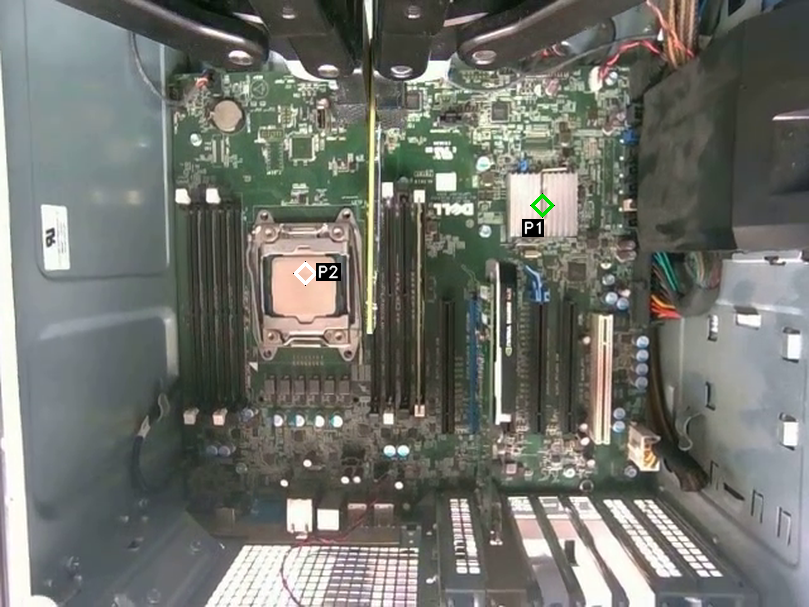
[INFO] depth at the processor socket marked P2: 33.5 cm.
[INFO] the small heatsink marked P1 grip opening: 4.5 cm.
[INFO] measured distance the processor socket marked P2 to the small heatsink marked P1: 16.2 cm.
